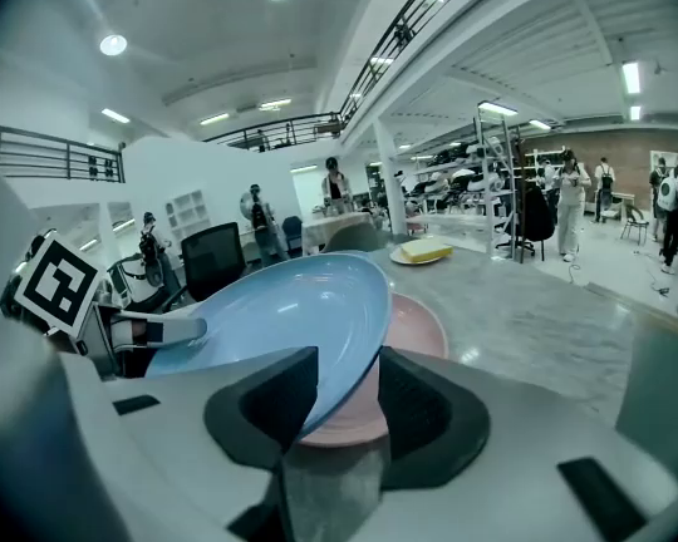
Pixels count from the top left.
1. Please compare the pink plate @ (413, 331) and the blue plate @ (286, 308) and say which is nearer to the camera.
The blue plate.
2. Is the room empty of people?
No, several people are there.
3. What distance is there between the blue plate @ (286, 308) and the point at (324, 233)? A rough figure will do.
169 centimetres.
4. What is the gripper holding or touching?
It appears to be holding a blue plate by its edge.
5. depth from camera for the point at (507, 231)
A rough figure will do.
193 centimetres.
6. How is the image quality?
The image is somewhat soft with a cool tint and strong wide-angle distortion, but the room is brightly lit.
